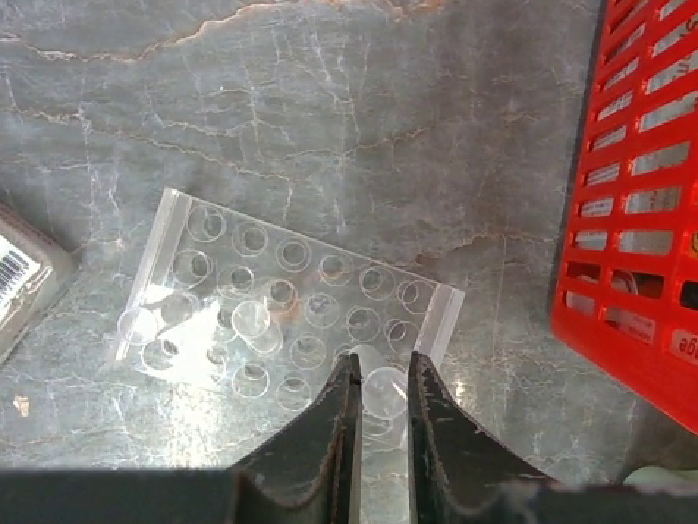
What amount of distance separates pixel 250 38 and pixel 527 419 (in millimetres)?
229

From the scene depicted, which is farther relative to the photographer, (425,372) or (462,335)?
(462,335)

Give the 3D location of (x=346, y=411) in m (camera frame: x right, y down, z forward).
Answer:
(0.000, 0.028, 0.105)

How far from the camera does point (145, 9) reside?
0.27 metres

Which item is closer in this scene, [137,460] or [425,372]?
[425,372]

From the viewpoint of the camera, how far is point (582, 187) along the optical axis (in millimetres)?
263

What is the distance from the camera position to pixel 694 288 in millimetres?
182

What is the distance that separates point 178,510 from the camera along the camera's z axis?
0.03 metres

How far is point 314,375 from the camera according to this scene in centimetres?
27.5

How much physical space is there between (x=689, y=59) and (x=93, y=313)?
26.3 cm

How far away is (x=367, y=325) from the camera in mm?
275

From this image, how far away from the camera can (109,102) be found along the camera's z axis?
0.883 feet

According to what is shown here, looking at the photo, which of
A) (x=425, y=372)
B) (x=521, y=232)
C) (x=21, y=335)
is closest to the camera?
(x=425, y=372)

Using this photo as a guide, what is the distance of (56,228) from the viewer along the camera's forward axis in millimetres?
268

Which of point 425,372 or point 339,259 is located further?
point 339,259

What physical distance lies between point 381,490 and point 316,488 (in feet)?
0.77

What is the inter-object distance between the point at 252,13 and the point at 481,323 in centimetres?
18.2

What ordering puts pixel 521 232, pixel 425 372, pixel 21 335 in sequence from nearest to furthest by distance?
1. pixel 425 372
2. pixel 21 335
3. pixel 521 232

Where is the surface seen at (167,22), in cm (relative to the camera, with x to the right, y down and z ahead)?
(-8.1, -10.7, 27.1)

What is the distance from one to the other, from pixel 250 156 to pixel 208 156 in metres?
0.02

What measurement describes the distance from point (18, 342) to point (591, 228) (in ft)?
0.85

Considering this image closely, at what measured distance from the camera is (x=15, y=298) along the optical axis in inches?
9.45

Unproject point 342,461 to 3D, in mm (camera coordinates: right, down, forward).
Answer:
(-1, 30, 86)
